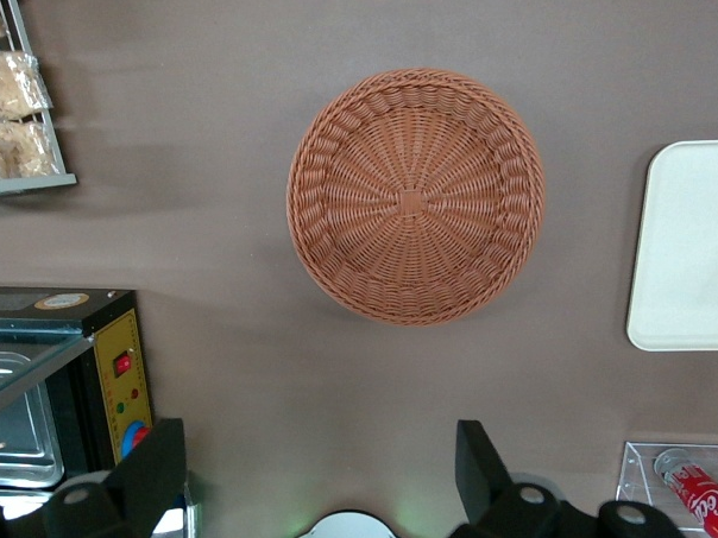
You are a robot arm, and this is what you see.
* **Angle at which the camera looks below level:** 74°
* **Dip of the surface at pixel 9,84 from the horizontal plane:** 8°
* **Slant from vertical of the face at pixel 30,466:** 83°
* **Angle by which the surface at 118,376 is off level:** 89°
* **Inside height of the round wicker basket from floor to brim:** 4.6cm
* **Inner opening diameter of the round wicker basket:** 27.4cm
